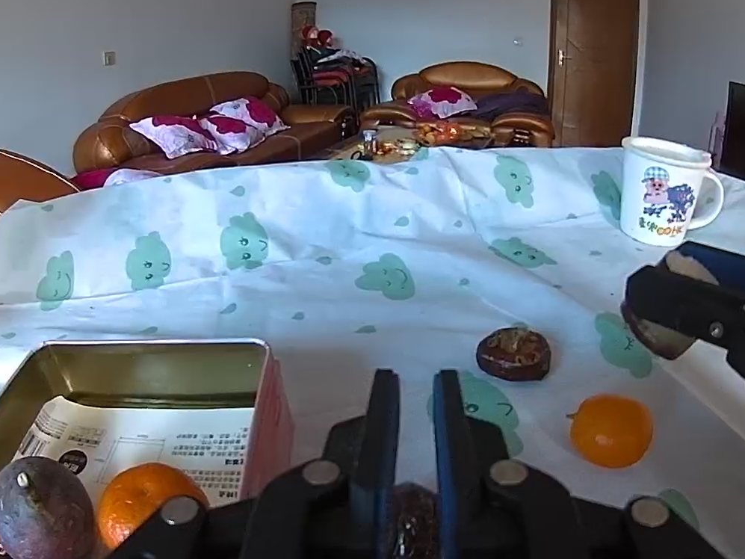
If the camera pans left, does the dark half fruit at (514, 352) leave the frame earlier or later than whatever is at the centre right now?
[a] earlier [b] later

[a] earlier

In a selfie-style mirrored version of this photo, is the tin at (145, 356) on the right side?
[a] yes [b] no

[a] yes

